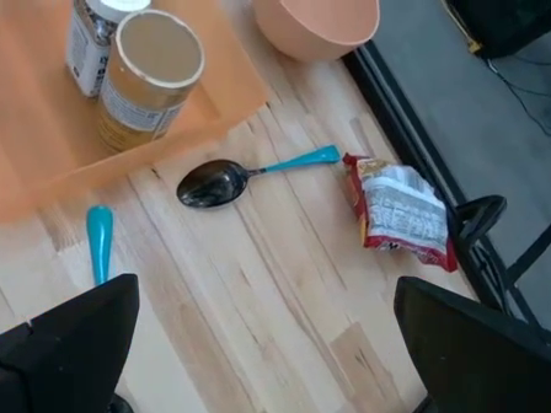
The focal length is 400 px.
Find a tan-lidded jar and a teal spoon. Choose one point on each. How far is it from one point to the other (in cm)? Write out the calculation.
Tan-lidded jar: at (155, 62), depth ~ 25.4 cm
Teal spoon: at (99, 215), depth ~ 32.1 cm
Offset in the image plane ~ 11.2 cm
Depth offset = 32.1 - 25.4 = 6.7 cm
Straight-line distance = sqrt(offset in the image plane**2 + depth offset**2) = sqrt(11.2**2 + 6.7**2) = 13.1 cm
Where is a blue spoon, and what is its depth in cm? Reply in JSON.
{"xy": [213, 184], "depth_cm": 36.6}
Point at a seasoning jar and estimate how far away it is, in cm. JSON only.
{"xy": [90, 38], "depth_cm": 28.3}
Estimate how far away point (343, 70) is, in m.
0.506
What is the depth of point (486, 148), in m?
2.199
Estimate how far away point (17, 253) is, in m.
0.291
